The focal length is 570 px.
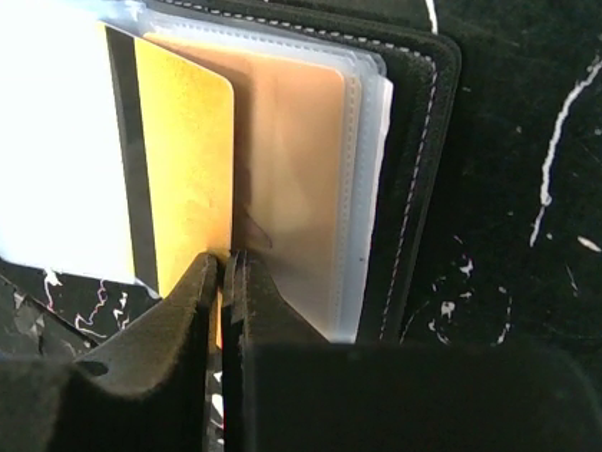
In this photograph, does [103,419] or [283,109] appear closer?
[103,419]

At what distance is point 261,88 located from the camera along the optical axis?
0.119 m

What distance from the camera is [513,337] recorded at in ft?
0.443

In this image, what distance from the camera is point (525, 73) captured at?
0.106 meters

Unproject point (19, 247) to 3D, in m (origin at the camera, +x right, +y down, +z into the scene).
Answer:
(-0.099, 0.008, 0.191)

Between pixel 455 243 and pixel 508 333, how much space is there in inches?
1.00

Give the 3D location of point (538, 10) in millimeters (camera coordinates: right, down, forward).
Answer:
(42, -38, 100)

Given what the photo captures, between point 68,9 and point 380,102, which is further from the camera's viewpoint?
point 68,9

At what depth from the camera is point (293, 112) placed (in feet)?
0.390

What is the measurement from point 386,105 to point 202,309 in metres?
0.052

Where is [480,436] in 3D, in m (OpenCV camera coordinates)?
(0.010, 0.012, 0.033)

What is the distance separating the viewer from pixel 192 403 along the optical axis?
78 mm

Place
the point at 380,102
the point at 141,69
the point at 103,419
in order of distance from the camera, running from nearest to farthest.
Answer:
the point at 103,419 < the point at 380,102 < the point at 141,69

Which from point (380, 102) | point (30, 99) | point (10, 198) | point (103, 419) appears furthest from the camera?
point (10, 198)

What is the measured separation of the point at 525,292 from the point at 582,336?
0.015m

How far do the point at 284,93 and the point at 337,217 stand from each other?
0.030m

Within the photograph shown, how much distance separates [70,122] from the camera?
0.155 metres

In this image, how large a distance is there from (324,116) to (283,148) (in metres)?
0.013

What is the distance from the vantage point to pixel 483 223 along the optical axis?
0.125m

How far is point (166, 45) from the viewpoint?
0.125 m

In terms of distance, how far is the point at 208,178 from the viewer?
0.136m

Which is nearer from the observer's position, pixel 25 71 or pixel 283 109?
pixel 283 109

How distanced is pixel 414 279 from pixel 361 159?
38 mm
